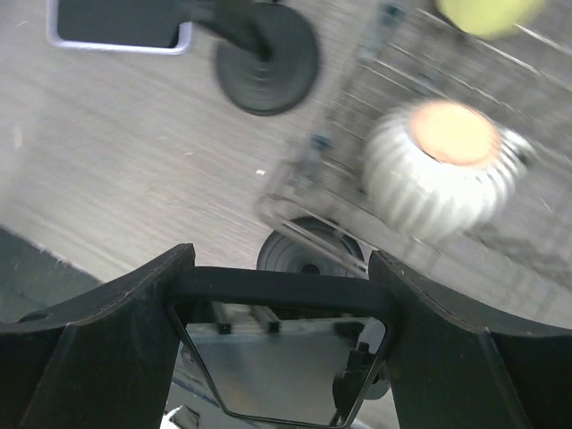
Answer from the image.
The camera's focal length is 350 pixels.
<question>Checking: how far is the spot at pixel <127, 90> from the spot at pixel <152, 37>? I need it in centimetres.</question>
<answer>6.2 centimetres</answer>
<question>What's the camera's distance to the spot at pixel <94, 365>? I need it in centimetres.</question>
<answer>7.1 centimetres</answer>
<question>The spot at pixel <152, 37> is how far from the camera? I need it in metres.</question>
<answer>0.360 metres</answer>
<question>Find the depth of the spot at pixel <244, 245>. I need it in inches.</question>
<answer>14.7 inches</answer>
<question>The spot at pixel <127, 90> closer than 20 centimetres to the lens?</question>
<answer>nope</answer>
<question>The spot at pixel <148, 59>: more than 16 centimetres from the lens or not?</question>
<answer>yep</answer>
